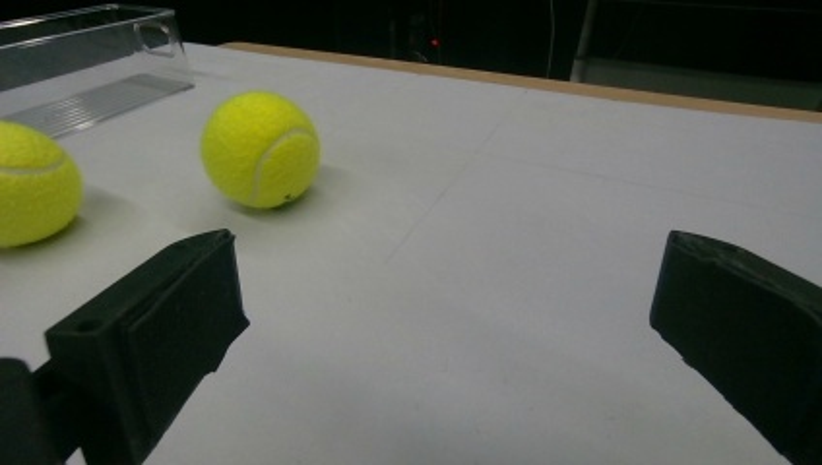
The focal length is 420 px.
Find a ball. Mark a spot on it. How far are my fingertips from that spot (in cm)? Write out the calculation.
Where the fingertips would meet: pixel (443, 256), depth ~ 11.2 cm
Ball: pixel (260, 140), depth ~ 21.7 cm
Forward = object depth - fingertip depth = 21.7 - 11.2 = 10.5 cm
Right of the fingertips ~ -8.6 cm
Down from the fingertips ~ -5.4 cm
Straight-line distance = sqrt(forward**2 + right**2 + down**2) = sqrt(10.5**2 + (-8.6)**2 + (-5.4)**2) = 14.6 cm
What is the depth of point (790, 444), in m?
0.06
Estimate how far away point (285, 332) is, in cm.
18.1
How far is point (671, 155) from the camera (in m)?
0.30
